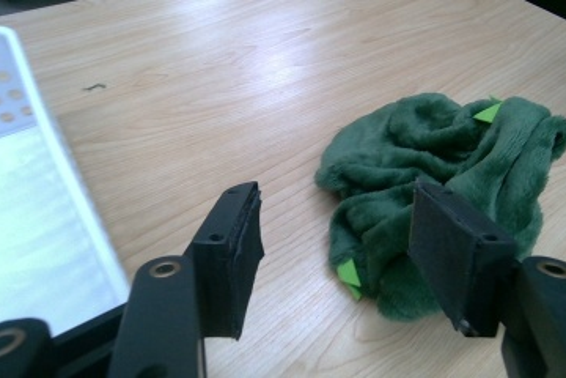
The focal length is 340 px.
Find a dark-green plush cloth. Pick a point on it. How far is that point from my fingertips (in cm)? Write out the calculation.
Where the fingertips would meet: at (329, 211), depth ≈ 11.4 cm
Dark-green plush cloth: at (422, 137), depth ≈ 21.5 cm
Ahead = object depth - fingertip depth = 21.5 - 11.4 = 10.1 cm
Right of the fingertips ≈ 6.7 cm
Down from the fingertips ≈ -4.0 cm
Total distance = √(ahead² + right² + down²) = √(10.1² + 6.7² + (-4.0)²) = 12.8 cm
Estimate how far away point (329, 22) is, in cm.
40.0
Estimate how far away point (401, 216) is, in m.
0.179
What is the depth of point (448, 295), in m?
0.081
